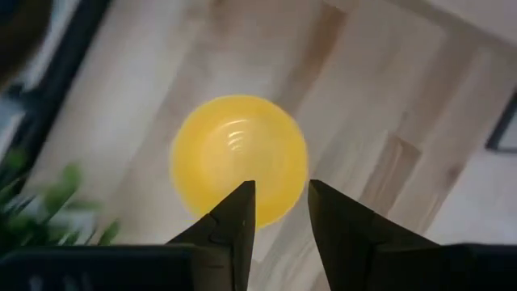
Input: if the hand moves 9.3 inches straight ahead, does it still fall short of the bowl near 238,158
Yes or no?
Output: no
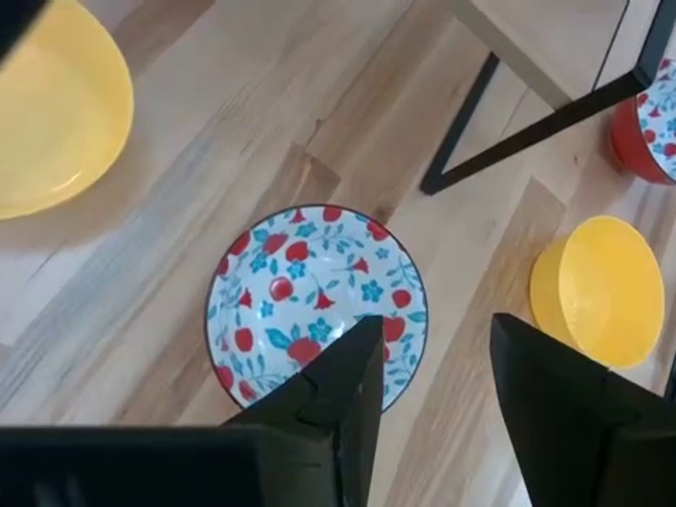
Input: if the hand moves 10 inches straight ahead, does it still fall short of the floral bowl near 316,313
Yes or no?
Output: no
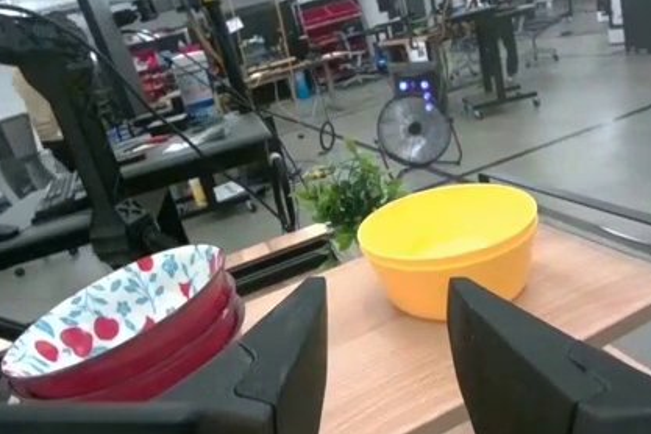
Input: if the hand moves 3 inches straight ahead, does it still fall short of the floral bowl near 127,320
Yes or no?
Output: yes
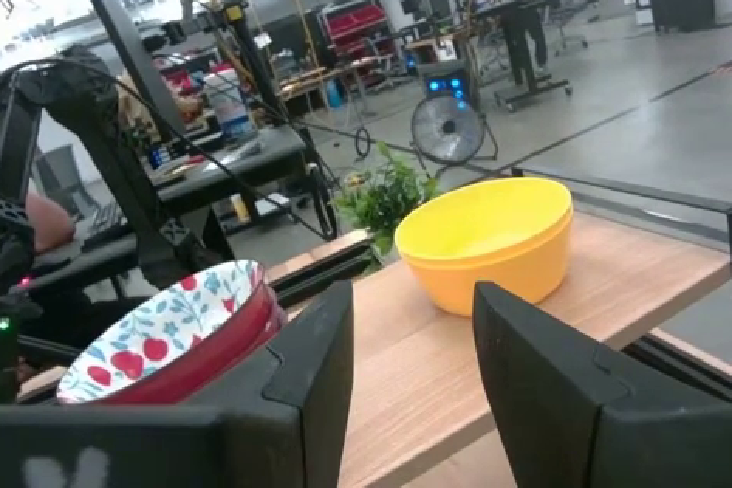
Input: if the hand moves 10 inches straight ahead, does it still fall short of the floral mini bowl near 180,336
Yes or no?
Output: no
